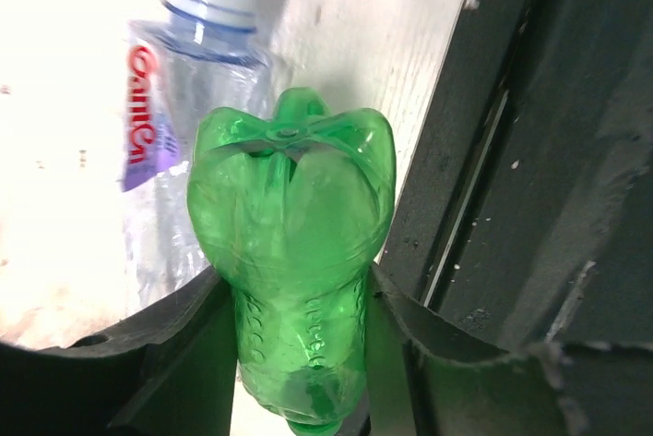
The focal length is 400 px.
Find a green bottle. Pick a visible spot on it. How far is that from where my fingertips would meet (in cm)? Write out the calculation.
Where the fingertips would meet: at (300, 267), depth ~ 14.9 cm
Green bottle: at (290, 196), depth ~ 9.3 cm
Forward = object depth - fingertip depth = 9.3 - 14.9 = -5.6 cm
Right of the fingertips ~ 0.0 cm
Down from the fingertips ~ -2.3 cm
Total distance = sqrt(forward**2 + right**2 + down**2) = sqrt((-5.6)**2 + 0.0**2 + (-2.3)**2) = 6.1 cm
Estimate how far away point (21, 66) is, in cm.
18.0
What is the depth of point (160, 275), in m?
0.22
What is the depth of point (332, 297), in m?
0.11
